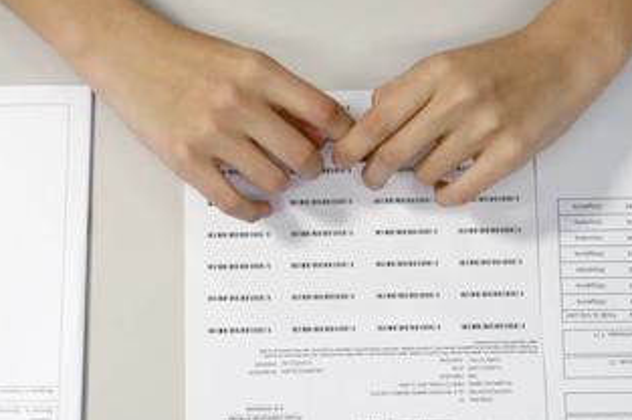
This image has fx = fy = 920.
> Depth estimate for the printed form document at x=364, y=320, please.
Maybe 51.9 cm.
